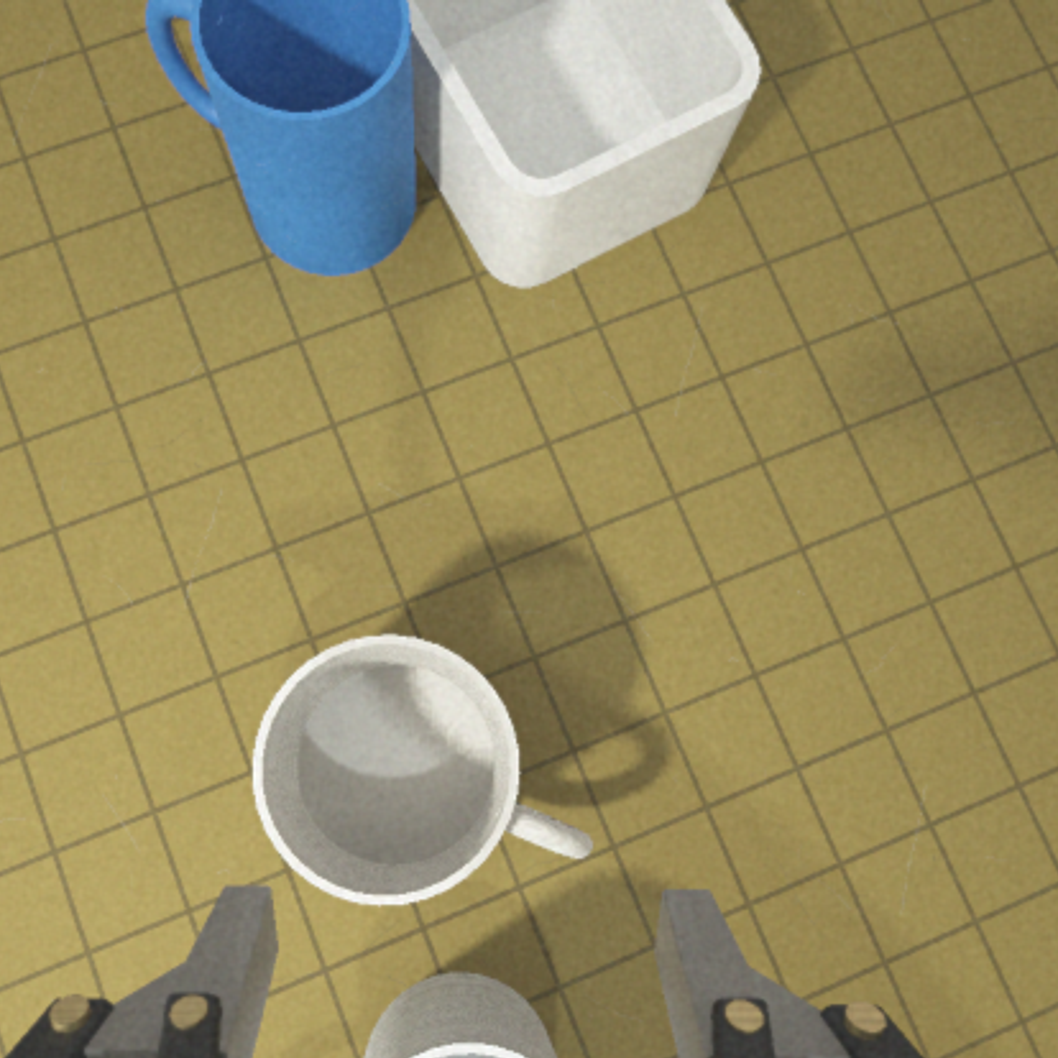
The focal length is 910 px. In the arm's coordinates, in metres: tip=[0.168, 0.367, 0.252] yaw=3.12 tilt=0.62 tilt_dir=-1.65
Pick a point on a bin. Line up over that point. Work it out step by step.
Bin: pixel (568, 113)
Where the gripper would land, going straight down: (444, 810)
Error right in the picture ~ 0.058 m
Error up in the picture ~ 0.331 m
Picture right, in the arm's axes = (cos(yaw), sin(yaw)) = (cos(3.12), sin(3.12)) = (-1.000, 0.022)
Picture up, in the arm's axes = (-sin(yaw), cos(yaw)) = (-0.022, -1.000)
Move = error right * picture right + error up * picture up = 0.058 * (-1.000, 0.022) + 0.331 * (-0.022, -1.000) = (-0.065, -0.330) m
Goal = tip + move = (0.168, 0.367) + (-0.065, -0.330) = (0.103, 0.037) m
Distance to move = sqrt((-0.065)**2 + (-0.330)**2) = 0.336 m
Lined up to begin with (within 0.02 m)? 0.336 >= 0.02, so no
